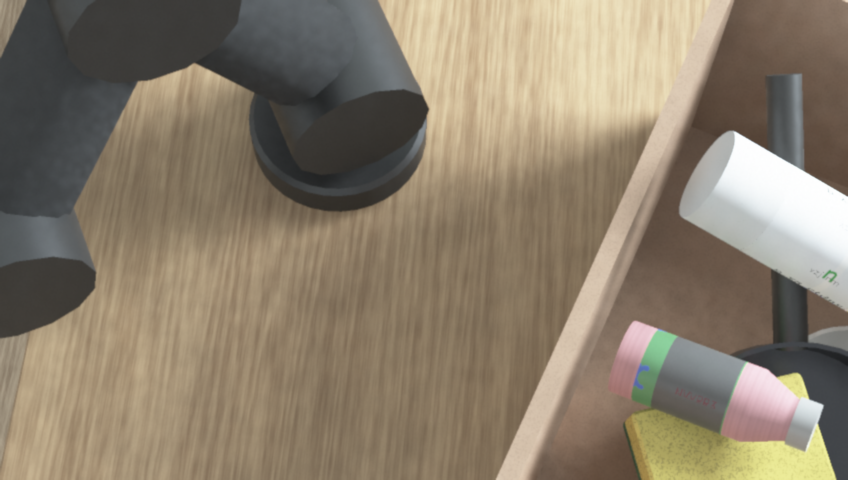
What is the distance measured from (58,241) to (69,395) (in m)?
0.192

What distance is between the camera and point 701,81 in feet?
3.384

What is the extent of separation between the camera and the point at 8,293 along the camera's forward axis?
93.6 cm

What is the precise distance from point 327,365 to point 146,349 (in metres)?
0.133

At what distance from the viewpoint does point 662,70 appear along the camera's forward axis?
119.8cm

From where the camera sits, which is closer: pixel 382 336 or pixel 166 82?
pixel 382 336

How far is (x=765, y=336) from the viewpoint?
3.613 feet

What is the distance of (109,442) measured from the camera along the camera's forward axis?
106.9 cm

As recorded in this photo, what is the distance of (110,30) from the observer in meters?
0.839

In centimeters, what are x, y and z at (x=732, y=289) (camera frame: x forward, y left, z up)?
(111.7, -22.9, -3.7)

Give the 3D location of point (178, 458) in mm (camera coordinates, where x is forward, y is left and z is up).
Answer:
(1064, 174, -155)

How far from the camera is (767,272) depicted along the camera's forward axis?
1.122m

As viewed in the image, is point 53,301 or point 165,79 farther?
point 165,79

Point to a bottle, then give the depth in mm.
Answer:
(710, 389), 880 mm

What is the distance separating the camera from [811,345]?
93.7 centimetres

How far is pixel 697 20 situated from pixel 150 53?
20.40 inches

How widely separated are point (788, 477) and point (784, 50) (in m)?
0.305

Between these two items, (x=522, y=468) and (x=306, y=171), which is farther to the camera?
(x=306, y=171)
